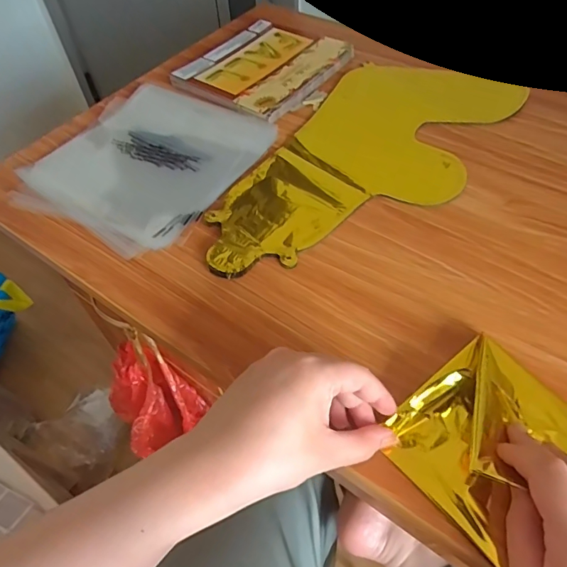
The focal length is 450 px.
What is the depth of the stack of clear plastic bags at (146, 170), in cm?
48.8
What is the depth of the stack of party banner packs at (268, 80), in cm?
59.1
